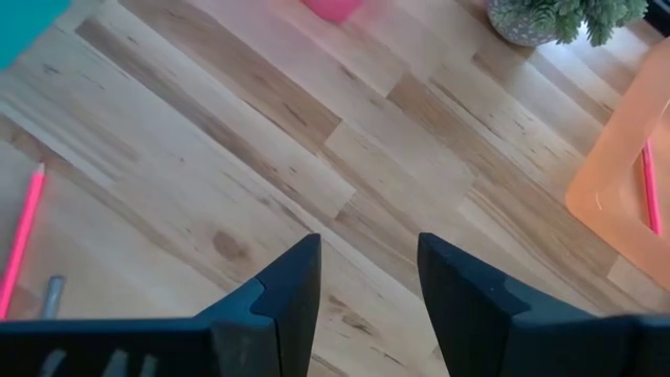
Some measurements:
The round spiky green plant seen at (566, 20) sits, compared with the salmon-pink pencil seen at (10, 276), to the right in the photo.
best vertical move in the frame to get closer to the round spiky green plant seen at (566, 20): up
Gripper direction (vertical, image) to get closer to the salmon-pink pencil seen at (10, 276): down.
